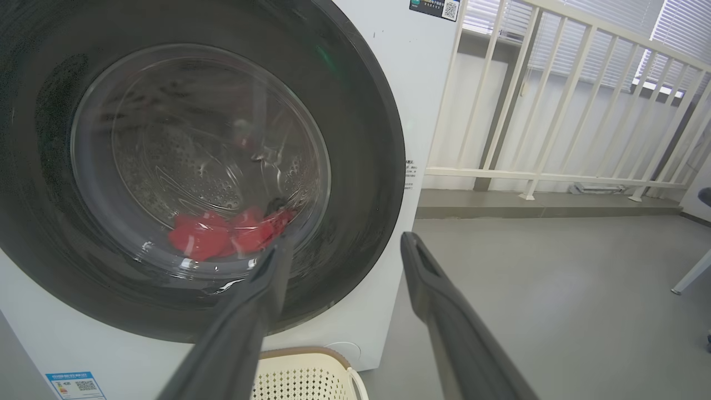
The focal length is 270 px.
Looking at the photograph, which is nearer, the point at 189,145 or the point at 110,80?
the point at 110,80

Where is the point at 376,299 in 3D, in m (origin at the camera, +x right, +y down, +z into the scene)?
(0.038, 0.194, 0.488)

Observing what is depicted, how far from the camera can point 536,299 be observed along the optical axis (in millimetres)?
852

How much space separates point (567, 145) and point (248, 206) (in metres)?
1.770

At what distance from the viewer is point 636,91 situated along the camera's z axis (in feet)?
4.407

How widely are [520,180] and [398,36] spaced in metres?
1.584

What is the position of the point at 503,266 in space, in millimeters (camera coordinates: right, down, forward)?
(554, 280, 1003)

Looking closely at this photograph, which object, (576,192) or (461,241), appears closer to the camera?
(461,241)

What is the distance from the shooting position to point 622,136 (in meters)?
1.542

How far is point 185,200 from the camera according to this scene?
1.326 feet

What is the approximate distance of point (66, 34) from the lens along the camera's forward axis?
8.62 inches

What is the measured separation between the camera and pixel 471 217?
1.369 metres

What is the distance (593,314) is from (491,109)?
98.9cm

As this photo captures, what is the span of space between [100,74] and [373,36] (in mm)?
288

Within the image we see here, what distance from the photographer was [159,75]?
11.28 inches

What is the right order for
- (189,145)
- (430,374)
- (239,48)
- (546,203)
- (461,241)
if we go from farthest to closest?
1. (546,203)
2. (461,241)
3. (430,374)
4. (189,145)
5. (239,48)

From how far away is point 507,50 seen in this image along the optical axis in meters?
1.259
